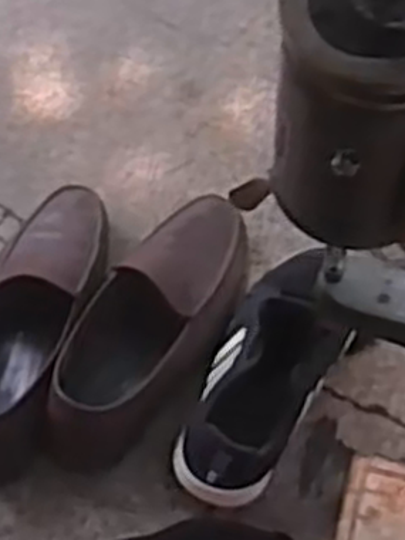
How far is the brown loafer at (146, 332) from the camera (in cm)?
91.4
